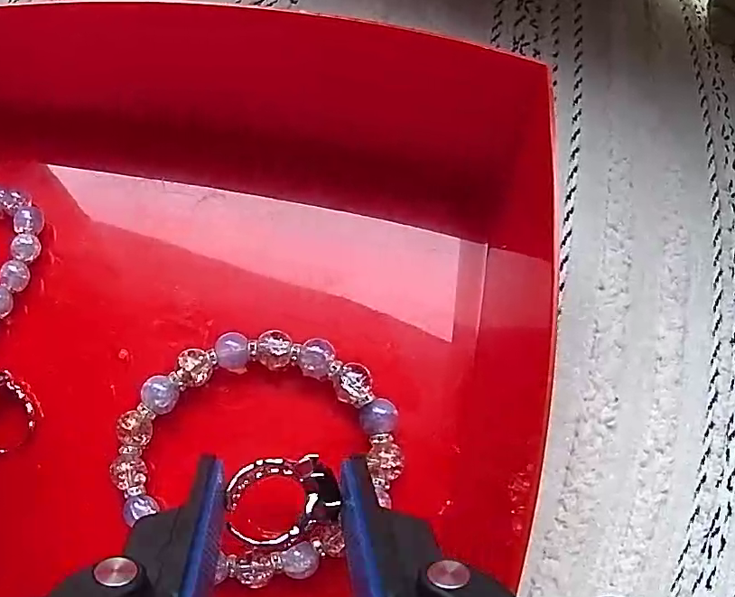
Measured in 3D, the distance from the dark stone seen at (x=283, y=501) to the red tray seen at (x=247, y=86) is 11.7 centimetres.
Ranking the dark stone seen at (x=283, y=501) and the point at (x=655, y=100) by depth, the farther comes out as the point at (x=655, y=100).
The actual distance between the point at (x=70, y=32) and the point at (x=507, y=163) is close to 13.6 centimetres.
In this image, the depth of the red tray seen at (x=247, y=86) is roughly 15.2 centimetres.
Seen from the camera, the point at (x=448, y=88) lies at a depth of 14.3 centimetres.
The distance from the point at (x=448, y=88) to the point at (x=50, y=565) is 17.0 centimetres.
